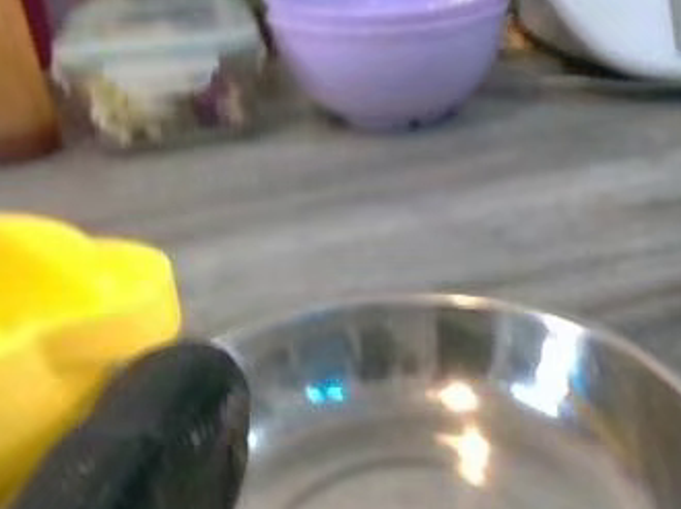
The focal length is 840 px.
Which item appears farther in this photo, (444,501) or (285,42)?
(285,42)

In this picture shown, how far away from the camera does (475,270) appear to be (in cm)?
34.8

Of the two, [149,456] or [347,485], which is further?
[347,485]

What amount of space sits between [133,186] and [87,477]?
1.374ft

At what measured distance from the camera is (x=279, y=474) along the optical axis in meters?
0.23

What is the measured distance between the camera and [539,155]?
0.46 m

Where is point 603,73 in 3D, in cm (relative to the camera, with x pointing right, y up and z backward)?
(18.2, 12.6, -57.6)

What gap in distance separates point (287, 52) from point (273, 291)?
20.5 centimetres

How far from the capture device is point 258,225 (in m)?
0.41

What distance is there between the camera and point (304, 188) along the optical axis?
0.45m

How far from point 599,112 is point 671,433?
348 mm

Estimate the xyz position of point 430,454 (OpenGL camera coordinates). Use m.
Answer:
(0.026, -0.057, -0.236)

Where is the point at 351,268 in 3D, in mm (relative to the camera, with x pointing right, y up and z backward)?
(6, -6, -360)

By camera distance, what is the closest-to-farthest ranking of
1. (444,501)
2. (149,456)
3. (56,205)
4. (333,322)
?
(149,456), (444,501), (333,322), (56,205)

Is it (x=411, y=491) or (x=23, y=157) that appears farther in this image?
(x=23, y=157)

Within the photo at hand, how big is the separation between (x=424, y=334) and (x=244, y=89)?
309 mm

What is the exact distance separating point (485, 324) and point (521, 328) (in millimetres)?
11

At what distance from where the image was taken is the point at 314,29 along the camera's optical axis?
0.48m

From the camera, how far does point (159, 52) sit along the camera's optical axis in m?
0.49

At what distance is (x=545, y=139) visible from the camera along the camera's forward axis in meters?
0.48

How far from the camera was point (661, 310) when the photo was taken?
0.987 ft

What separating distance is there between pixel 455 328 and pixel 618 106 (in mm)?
325

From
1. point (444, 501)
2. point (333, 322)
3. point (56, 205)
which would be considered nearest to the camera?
point (444, 501)
